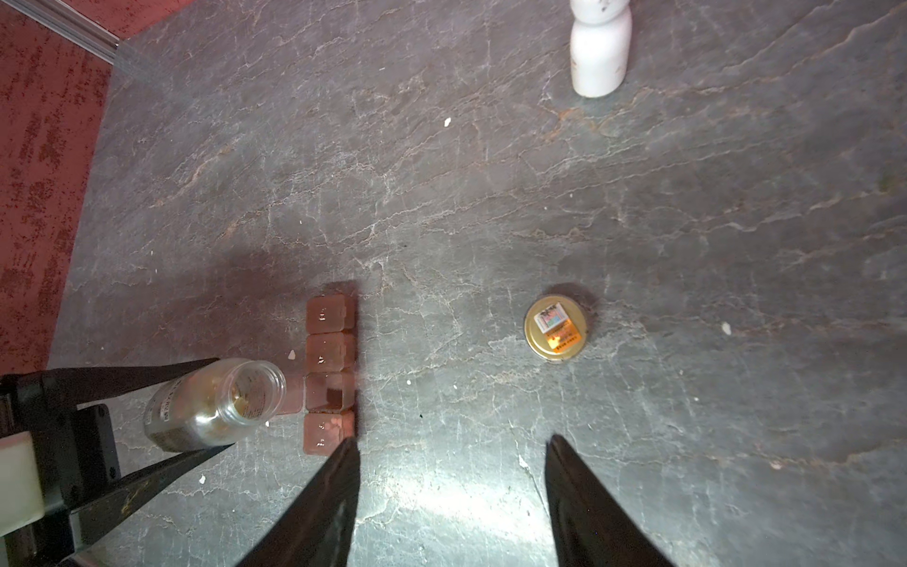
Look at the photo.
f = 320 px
[request] To protect a centred gripper from the small white bottle at pixel (600, 53), on which side should a bumper pad go, left or right?
[reply] right
[request] Would tapping the small white bottle at pixel (600, 53) from the right move it closer to the middle of the image?
[reply] yes
